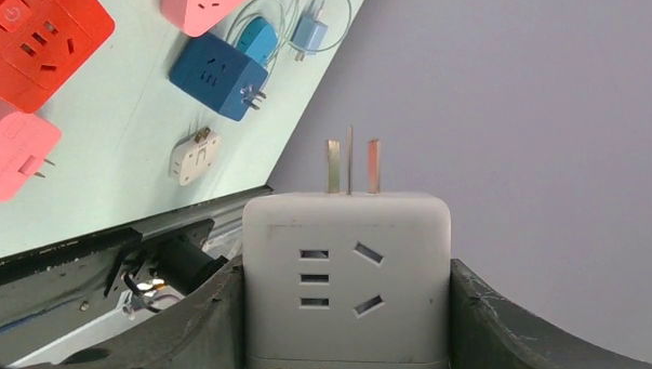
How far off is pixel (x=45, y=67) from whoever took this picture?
Roughly 21.2cm.
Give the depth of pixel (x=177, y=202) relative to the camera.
Roughly 61.6cm.
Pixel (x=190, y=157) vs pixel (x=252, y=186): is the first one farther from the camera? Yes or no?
No.
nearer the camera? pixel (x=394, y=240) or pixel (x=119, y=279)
Pixel (x=394, y=240).
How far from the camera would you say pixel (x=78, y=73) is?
Roughly 35.5cm.
